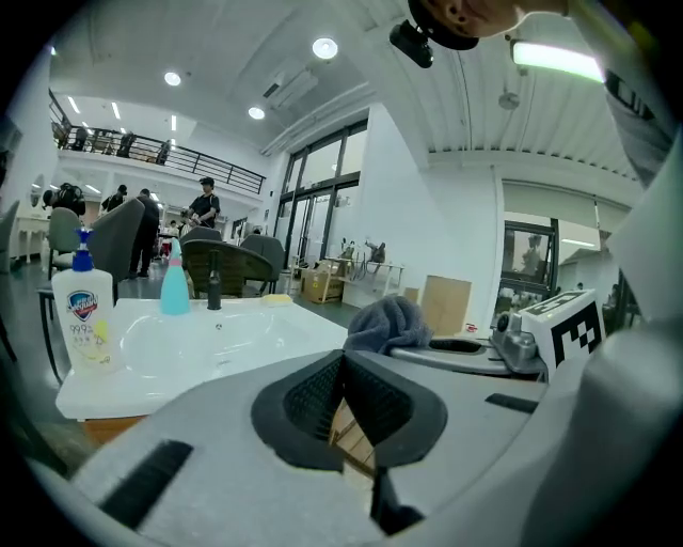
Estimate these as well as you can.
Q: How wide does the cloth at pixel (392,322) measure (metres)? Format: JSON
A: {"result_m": 0.053}
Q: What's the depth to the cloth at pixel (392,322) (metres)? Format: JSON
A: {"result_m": 0.153}
